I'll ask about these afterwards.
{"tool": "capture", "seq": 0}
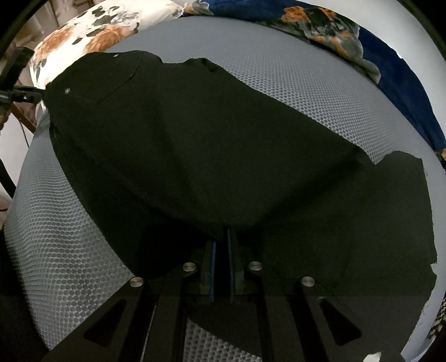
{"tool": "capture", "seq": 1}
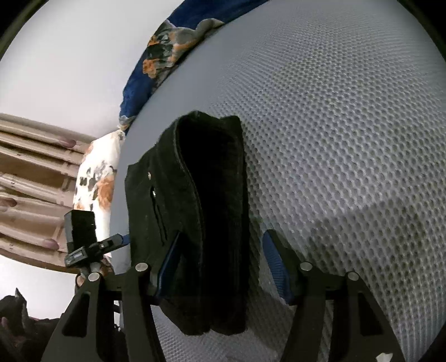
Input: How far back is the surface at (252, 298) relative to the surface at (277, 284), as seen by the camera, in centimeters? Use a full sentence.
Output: The surface at (252, 298) is farther from the camera than the surface at (277, 284) by 3.8 cm.
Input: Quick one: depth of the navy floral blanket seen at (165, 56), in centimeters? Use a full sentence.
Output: The z-distance from the camera to the navy floral blanket seen at (165, 56) is 35.3 cm.
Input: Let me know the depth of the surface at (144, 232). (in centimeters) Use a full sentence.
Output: Relative to the camera, the surface at (144, 232) sits at a depth of 20.3 cm.
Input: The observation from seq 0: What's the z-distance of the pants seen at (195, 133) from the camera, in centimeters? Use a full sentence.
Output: The z-distance from the camera to the pants seen at (195, 133) is 15.4 cm.
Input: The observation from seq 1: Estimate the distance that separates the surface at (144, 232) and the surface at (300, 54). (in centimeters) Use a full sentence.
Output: The 3D distance between the surface at (144, 232) and the surface at (300, 54) comes to 27.7 cm.
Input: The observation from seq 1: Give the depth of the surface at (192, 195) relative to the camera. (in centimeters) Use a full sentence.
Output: The surface at (192, 195) lies at roughly 10.8 cm from the camera.
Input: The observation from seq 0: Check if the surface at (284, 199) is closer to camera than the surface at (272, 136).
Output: yes
